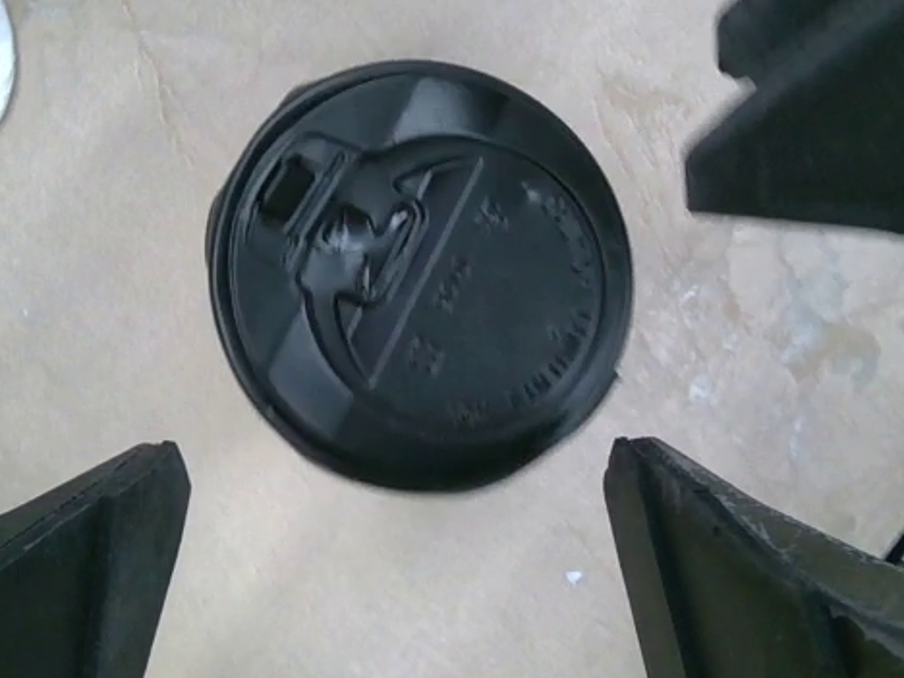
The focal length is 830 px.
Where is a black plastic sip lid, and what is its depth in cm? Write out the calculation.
Pixel: (422, 288)
Edge pixels: (420, 62), (420, 489)
Size in pixels = 489 − 62 = 427 px
Physical size ≈ 8.4 cm
Distance from the camera = focal length × physical size / size in pixels = 830 × 8.4 / 427 = 16.3 cm
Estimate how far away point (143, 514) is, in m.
0.124
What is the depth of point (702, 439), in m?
0.306
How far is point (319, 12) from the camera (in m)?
0.274
